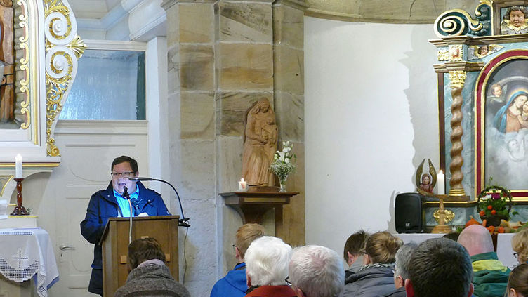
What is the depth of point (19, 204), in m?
7.797
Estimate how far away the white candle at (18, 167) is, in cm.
770.3
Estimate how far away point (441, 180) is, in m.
9.273
